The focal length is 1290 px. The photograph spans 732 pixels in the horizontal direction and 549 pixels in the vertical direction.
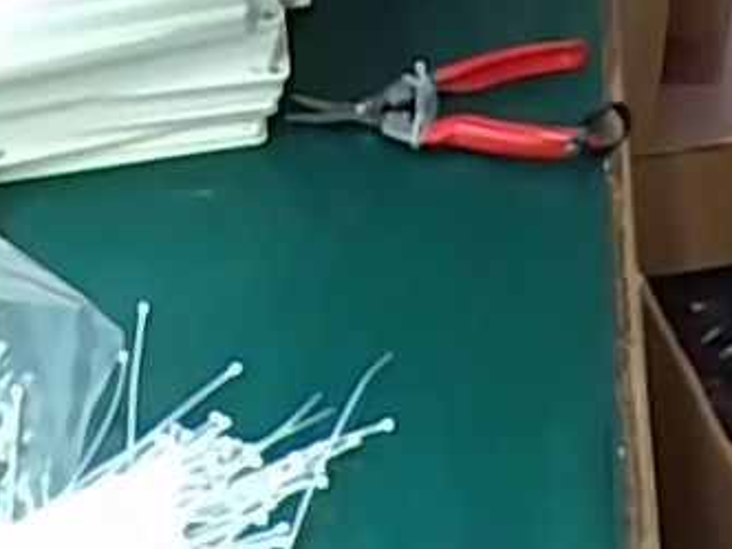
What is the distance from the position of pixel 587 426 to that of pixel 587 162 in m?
0.159

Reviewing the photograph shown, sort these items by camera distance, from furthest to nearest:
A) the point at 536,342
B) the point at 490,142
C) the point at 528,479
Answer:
1. the point at 490,142
2. the point at 536,342
3. the point at 528,479

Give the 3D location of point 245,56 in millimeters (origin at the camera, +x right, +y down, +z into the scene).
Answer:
(-59, -109, 648)

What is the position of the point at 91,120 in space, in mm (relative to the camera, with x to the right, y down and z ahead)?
(-137, -77, 660)

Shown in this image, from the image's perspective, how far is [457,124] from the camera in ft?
2.145

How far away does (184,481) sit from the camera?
0.513m

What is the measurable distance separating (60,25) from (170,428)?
0.705 feet

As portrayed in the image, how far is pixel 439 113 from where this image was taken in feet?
2.205

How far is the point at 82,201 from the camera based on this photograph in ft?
2.142

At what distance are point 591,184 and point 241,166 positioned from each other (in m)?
0.183

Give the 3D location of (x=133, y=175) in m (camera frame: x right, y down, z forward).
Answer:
(-0.119, -0.051, 0.673)

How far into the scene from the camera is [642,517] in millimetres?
488

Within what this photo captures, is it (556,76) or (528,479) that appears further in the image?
(556,76)

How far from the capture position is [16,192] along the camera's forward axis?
0.656m

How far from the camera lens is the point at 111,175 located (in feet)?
2.201

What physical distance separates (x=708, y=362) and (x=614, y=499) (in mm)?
930

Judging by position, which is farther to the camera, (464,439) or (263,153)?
(263,153)

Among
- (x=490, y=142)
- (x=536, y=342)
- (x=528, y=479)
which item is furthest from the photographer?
(x=490, y=142)

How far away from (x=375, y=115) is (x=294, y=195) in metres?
0.064

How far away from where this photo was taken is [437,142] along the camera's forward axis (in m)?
0.664

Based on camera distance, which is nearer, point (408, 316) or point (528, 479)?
point (528, 479)

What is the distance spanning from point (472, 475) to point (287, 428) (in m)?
0.080

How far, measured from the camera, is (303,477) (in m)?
0.511
